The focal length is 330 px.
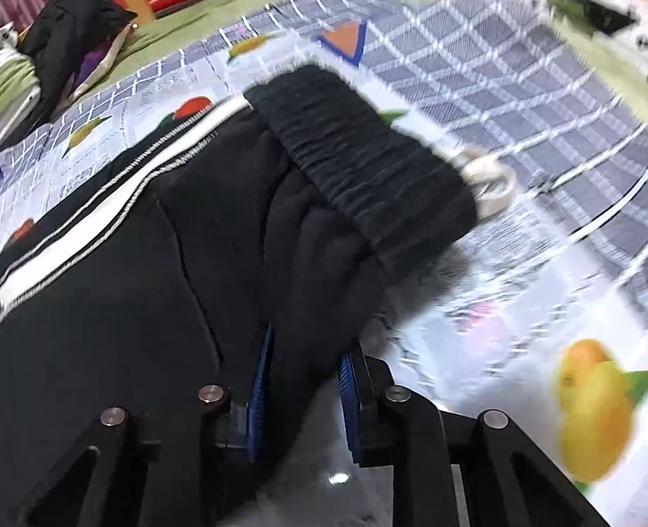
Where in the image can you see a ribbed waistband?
(368, 164)

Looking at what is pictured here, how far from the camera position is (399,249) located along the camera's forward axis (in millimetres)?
111

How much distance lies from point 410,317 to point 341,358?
0.151 ft

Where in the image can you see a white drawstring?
(489,181)

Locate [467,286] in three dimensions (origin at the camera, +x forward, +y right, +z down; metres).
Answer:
(0.141, 0.067, 0.011)

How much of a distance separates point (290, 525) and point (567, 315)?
150mm

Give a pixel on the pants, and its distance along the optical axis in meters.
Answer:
[116, 313], 0.149 meters

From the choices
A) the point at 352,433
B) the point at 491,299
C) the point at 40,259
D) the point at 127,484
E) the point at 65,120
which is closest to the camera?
the point at 127,484

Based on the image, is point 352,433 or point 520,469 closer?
point 520,469

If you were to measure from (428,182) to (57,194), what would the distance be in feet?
1.223

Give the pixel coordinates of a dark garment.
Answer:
(63, 27)

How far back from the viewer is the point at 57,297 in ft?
0.526

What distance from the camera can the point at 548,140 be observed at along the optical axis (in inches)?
7.21

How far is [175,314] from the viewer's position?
0.145 m

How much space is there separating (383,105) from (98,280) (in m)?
0.236

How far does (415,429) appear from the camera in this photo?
6.7 centimetres

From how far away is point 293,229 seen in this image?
0.130 meters

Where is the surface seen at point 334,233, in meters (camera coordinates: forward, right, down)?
(0.119, 0.004, -0.011)

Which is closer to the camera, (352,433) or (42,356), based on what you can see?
(352,433)

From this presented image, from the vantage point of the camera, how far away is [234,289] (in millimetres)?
143

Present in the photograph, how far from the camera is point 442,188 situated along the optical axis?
0.117 metres
